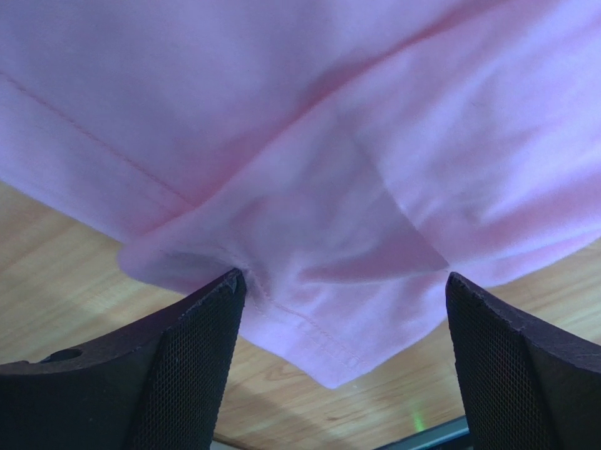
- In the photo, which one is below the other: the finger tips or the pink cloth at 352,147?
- The finger tips
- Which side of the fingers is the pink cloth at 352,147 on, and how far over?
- Right 0.3 cm
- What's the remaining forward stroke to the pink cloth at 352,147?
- About 1.5 cm
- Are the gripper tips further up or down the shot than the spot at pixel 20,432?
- Up
